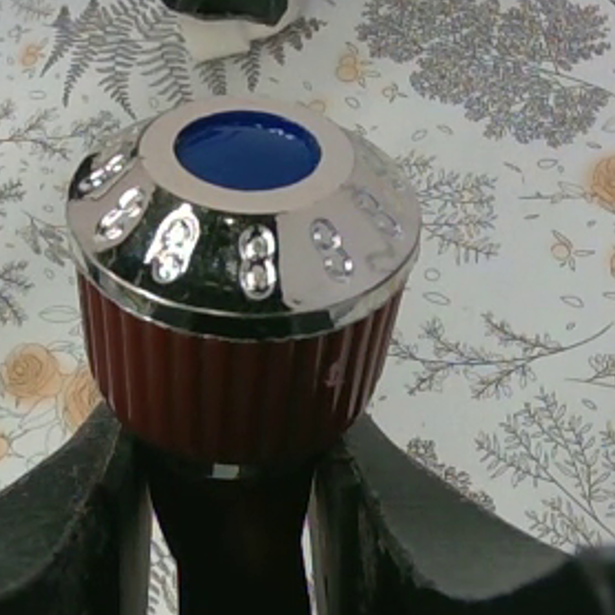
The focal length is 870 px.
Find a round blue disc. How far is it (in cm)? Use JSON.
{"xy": [244, 147], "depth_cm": 9.4}
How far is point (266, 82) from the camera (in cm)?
44.2
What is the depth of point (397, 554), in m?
0.075
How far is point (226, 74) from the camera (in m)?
0.451
